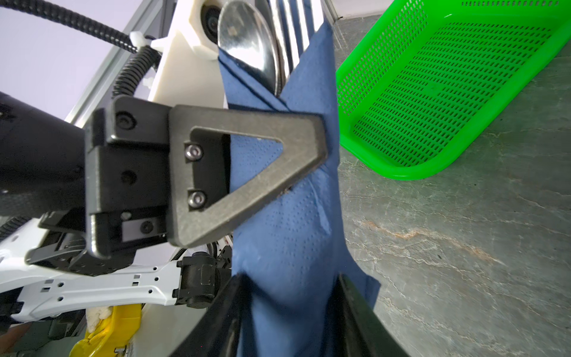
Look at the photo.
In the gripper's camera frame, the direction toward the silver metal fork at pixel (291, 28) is up.
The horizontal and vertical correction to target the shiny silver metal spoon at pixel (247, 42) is 0.02 meters to the left and 0.09 meters up.
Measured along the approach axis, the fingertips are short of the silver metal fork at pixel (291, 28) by 0.03 meters.
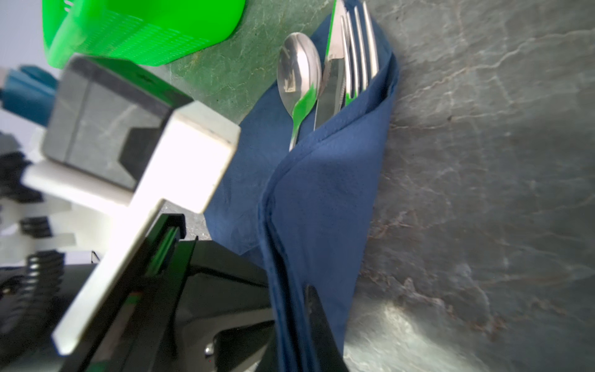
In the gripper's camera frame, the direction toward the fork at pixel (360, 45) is up.
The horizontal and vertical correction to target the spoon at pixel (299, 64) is 0.00 meters to the right and 0.09 meters up.
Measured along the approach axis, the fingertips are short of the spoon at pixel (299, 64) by 0.08 meters.
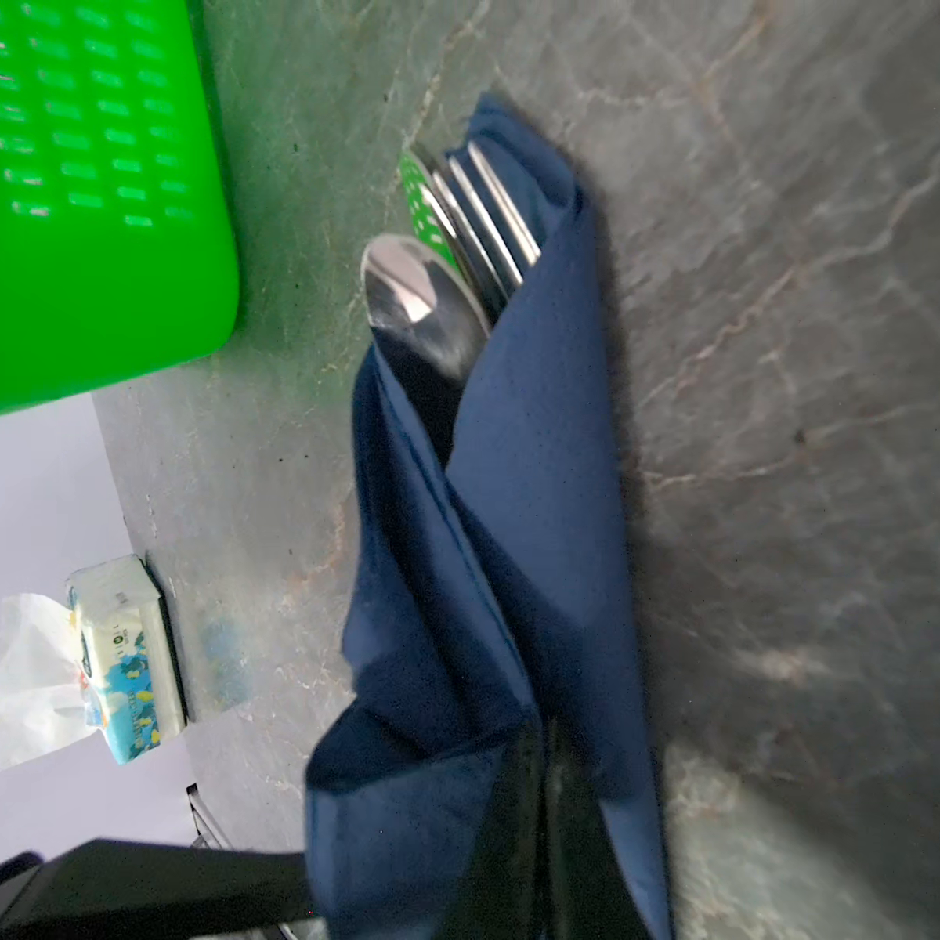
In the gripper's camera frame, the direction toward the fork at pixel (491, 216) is up.
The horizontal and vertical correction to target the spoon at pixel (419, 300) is 0.02 meters to the left and 0.07 meters up.
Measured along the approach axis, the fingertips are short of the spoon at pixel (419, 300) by 0.05 meters.
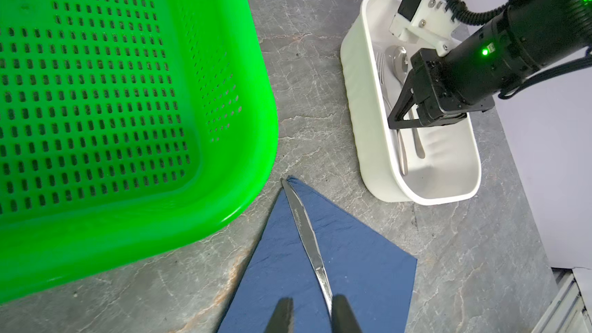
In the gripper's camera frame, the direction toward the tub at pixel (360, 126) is up.
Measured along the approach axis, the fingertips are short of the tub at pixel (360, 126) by 0.21 meters.
